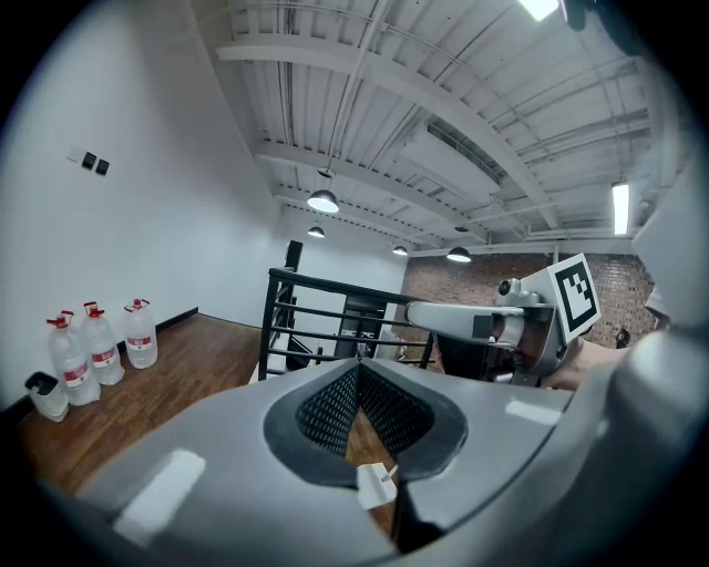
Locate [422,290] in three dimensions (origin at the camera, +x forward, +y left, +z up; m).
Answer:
(6.162, -2.578, -0.449)

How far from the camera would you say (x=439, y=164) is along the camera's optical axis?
1770mm

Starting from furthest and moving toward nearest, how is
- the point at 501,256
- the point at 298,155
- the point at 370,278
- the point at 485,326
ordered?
1. the point at 370,278
2. the point at 501,256
3. the point at 298,155
4. the point at 485,326

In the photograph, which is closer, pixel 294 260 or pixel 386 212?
pixel 294 260

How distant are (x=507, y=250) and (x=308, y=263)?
241.84 inches

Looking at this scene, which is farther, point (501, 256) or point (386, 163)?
point (501, 256)

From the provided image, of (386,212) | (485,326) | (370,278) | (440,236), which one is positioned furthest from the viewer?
(370,278)

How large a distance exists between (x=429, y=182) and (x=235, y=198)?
3411 mm

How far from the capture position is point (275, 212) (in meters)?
4.71

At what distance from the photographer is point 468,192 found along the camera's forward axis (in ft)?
6.94

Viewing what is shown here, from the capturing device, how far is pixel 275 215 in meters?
4.84

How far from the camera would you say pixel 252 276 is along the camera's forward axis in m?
4.06

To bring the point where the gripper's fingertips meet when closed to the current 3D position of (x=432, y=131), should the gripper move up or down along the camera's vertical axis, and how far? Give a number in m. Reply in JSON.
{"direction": "up", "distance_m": 1.691}

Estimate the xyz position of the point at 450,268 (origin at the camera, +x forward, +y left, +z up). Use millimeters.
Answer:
(5063, -3108, 343)

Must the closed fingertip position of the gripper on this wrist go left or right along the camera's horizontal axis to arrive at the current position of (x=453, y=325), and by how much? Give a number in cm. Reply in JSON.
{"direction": "right", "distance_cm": 7.3}

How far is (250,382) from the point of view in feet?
3.38

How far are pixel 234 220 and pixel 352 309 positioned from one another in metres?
5.29

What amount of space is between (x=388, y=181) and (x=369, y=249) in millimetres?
3877

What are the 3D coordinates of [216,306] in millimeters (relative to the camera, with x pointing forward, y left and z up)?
(2468, 2465, -485)

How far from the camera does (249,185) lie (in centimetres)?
259.7

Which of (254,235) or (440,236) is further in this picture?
(440,236)

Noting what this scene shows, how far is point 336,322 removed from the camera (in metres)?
6.59

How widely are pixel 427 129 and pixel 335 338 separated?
226.3cm

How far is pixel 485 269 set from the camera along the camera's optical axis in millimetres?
3820

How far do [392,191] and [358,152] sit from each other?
3.125 feet

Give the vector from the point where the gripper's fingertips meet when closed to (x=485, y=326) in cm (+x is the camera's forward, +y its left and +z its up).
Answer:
(0.6, -10.0, 1.4)

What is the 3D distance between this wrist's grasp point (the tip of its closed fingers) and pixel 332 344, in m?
7.18
